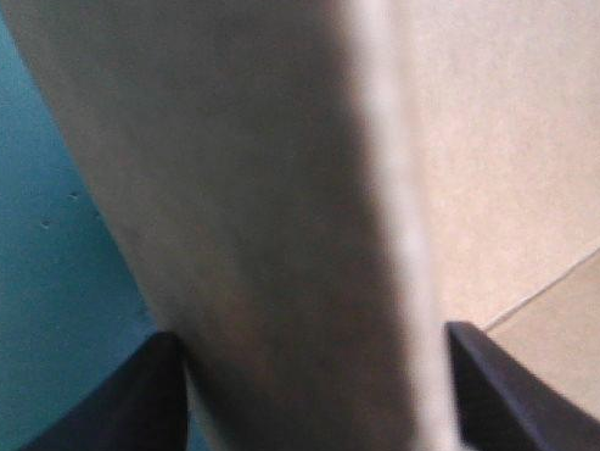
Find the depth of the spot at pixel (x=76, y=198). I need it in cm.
It's roughly 21.5cm from the lens.
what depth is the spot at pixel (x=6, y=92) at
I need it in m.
It's about 0.204m away.
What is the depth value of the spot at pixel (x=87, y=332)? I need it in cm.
Looks like 22.2cm.
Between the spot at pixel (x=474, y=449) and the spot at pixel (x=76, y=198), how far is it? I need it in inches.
That's roughly 6.5in.
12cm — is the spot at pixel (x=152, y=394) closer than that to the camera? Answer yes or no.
Yes
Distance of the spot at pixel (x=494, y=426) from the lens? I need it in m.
0.090m from the camera.
